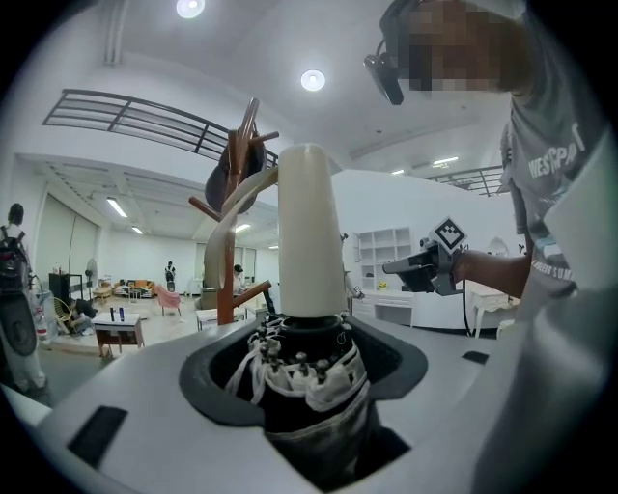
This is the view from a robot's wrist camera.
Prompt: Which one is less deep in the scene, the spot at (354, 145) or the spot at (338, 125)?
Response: spot at (338, 125)

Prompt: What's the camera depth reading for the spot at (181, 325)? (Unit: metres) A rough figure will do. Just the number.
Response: 2.5

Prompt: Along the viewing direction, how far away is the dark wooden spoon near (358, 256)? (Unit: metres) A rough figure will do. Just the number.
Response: dark wooden spoon not found

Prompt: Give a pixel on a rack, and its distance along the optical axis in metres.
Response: (229, 275), 0.3 metres

